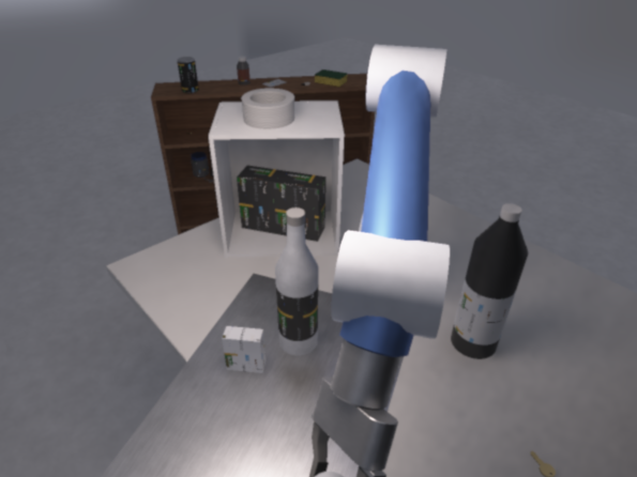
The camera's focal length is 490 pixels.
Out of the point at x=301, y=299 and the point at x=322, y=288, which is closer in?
The point at x=301, y=299
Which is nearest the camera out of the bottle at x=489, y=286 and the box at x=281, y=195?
The bottle
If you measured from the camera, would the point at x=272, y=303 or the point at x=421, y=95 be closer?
The point at x=421, y=95
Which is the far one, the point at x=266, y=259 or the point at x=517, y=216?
The point at x=266, y=259
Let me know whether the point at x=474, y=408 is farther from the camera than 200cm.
No
